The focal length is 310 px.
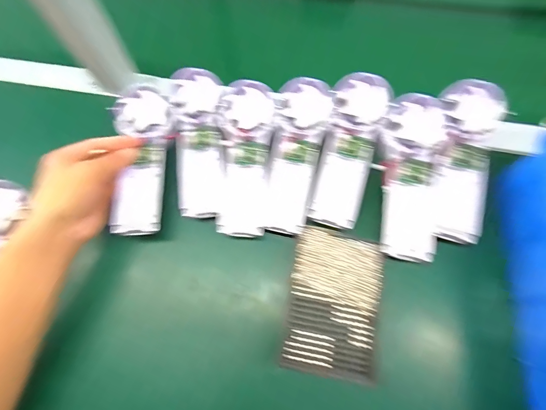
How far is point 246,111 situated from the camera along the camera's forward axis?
14.25 inches

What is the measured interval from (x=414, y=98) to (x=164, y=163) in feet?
0.948

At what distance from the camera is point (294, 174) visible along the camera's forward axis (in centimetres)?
34.8

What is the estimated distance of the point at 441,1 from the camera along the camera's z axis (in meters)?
0.905

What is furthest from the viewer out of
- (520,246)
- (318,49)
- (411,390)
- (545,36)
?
(318,49)

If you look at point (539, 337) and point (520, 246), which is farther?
point (520, 246)

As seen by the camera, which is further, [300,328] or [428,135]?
[428,135]

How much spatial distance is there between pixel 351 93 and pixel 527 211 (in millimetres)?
211

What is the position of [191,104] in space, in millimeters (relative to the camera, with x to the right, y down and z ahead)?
(-100, -122, 373)

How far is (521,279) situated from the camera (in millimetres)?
320

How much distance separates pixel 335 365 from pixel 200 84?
1.114 ft

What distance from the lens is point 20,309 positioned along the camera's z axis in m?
0.260

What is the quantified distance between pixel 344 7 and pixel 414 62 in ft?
0.910

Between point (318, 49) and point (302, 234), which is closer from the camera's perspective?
point (302, 234)

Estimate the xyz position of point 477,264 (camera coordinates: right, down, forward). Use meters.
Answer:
(0.231, 0.068, 0.369)

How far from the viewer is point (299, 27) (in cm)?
101.4

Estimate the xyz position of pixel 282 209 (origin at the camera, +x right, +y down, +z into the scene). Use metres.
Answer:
(0.010, 0.005, 0.335)

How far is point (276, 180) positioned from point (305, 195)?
0.036 meters

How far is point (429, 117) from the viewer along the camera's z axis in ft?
1.147

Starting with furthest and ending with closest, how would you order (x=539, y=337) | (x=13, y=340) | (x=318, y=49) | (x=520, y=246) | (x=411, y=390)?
(x=318, y=49) > (x=411, y=390) > (x=520, y=246) > (x=539, y=337) > (x=13, y=340)

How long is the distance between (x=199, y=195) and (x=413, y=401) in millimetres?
382

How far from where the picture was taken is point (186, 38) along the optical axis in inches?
34.16

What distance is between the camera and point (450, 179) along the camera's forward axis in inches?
13.65
